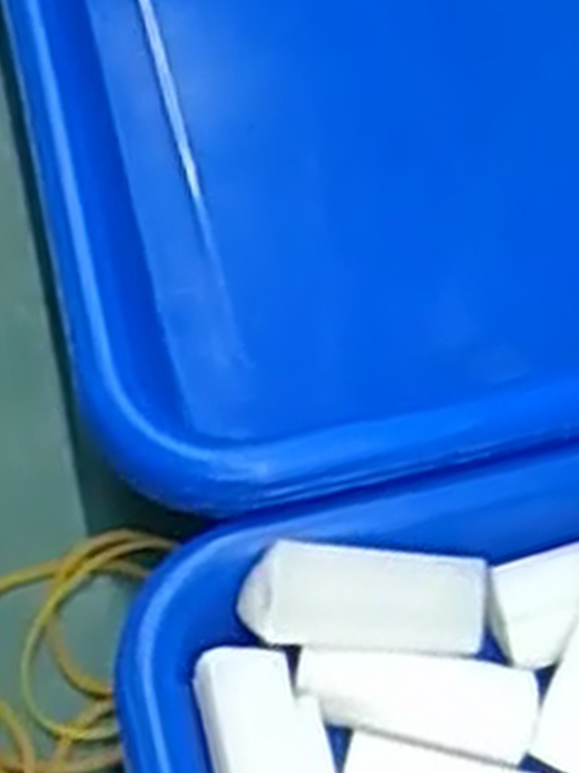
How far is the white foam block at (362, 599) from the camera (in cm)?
30.5
